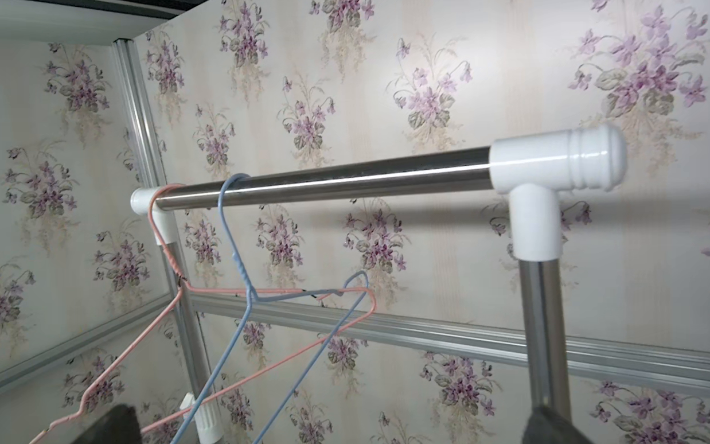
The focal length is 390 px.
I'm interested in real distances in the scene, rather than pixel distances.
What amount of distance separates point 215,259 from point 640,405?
75.4cm

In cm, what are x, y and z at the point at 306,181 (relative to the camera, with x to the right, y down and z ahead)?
(-3.6, -2.8, 27.7)

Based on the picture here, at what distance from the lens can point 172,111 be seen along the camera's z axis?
0.797 meters

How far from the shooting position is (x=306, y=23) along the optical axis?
0.602m

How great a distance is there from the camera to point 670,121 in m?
0.414

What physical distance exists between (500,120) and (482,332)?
26.4 cm

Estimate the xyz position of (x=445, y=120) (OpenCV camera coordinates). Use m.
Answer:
(0.122, -0.131, 0.534)

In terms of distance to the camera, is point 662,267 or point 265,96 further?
point 265,96

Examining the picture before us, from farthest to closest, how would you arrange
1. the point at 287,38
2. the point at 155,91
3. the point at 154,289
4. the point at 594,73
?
the point at 154,289 → the point at 155,91 → the point at 287,38 → the point at 594,73

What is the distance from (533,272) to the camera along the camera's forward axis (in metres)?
0.205

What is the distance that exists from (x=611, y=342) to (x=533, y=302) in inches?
14.08

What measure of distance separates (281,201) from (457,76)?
329 mm

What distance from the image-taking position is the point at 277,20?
62.3 cm

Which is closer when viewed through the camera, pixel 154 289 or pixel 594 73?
pixel 594 73

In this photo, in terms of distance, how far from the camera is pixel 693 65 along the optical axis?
39.5 centimetres

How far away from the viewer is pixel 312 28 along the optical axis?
599 millimetres

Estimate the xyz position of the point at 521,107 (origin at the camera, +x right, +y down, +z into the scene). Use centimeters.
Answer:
(20.2, -13.1, 48.3)

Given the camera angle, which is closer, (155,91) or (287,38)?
(287,38)

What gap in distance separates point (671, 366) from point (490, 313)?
0.193m

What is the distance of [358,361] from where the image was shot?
0.710 m

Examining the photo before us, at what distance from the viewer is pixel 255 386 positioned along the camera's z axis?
2.899 ft

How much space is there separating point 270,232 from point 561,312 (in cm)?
60.6

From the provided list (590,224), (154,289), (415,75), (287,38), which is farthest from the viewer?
(154,289)
